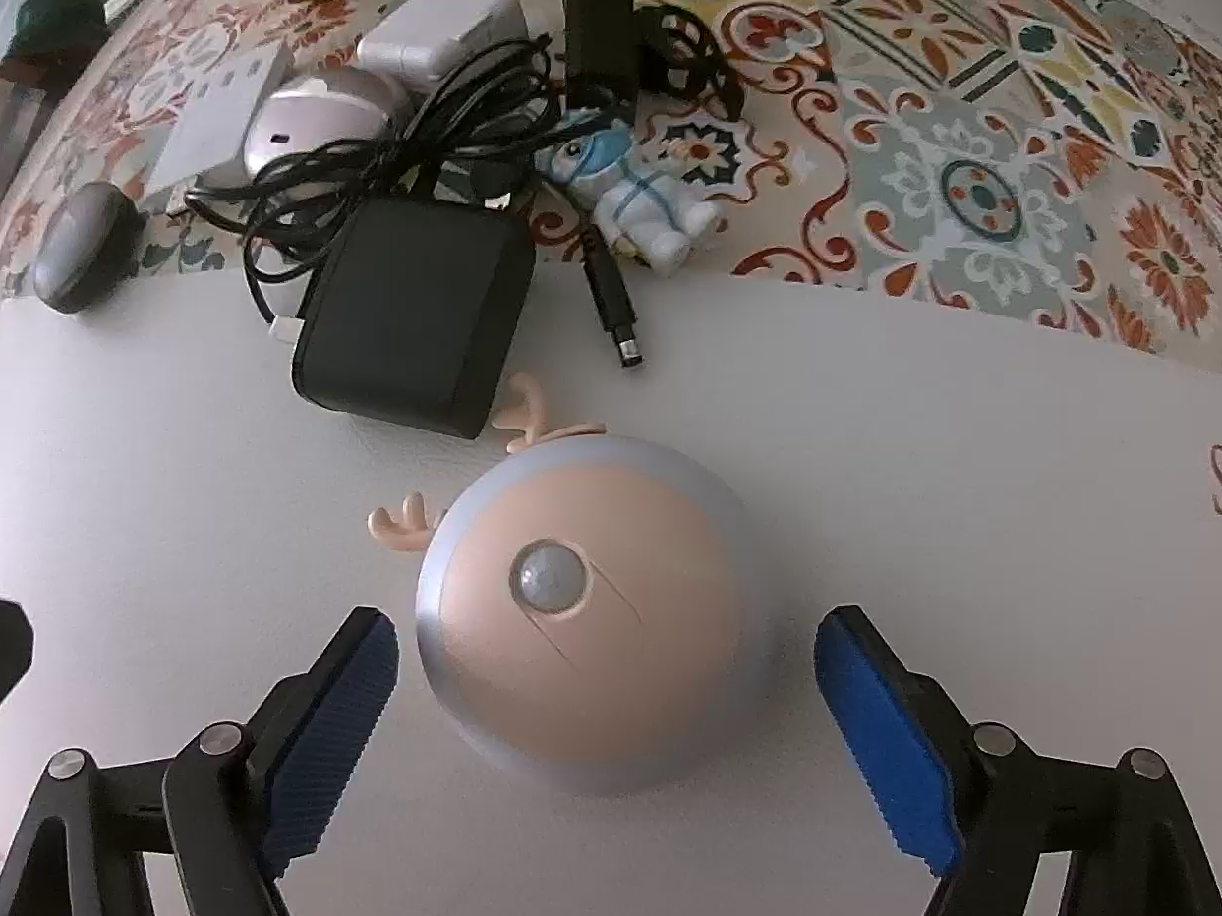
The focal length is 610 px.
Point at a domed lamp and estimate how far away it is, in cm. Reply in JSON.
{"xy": [586, 622], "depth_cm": 9.7}
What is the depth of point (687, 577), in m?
0.099
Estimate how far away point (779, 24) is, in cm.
17.6
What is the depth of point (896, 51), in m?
0.170
